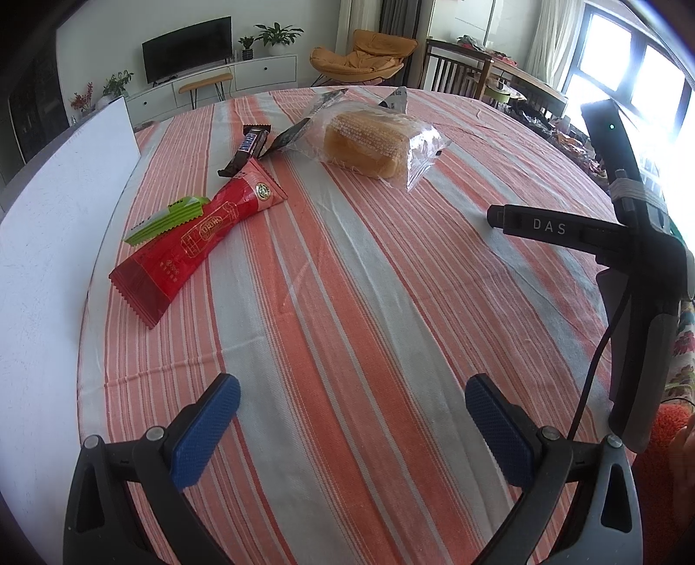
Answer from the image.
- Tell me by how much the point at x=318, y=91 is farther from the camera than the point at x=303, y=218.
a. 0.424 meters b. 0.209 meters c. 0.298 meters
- b.
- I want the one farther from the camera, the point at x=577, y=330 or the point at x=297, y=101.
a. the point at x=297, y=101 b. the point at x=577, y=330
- a.
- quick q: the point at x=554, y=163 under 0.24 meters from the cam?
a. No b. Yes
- a.
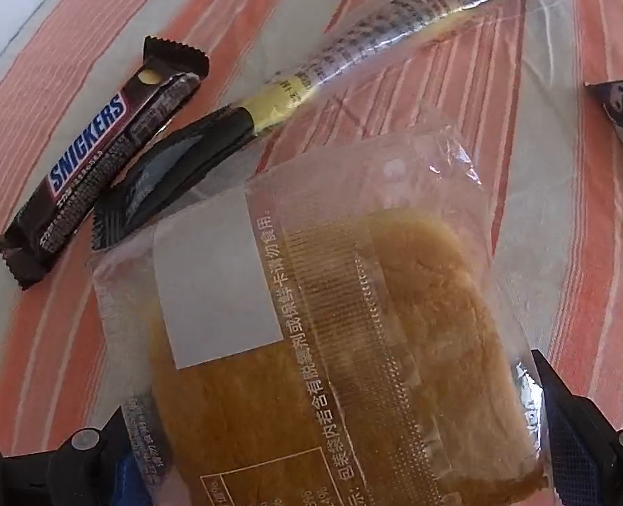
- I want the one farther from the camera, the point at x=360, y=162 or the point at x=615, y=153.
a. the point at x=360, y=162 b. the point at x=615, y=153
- b.
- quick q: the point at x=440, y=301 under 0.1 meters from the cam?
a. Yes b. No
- a.
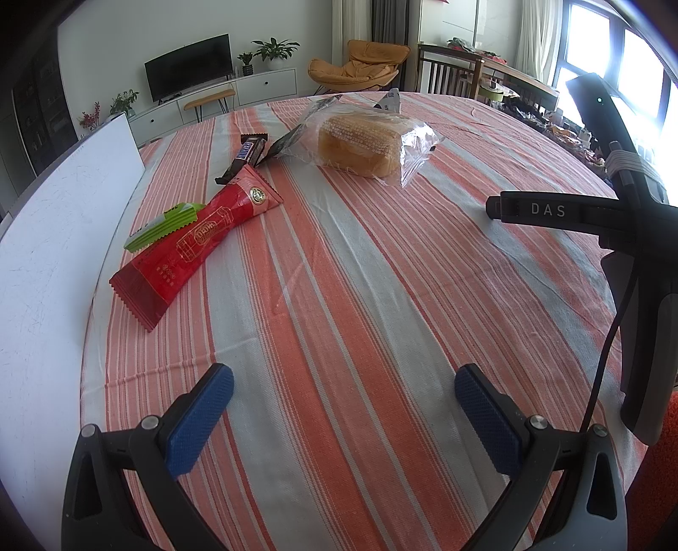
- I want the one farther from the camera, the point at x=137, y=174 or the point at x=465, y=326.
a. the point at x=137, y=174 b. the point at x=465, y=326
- a.
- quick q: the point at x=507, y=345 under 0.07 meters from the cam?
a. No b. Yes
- a.
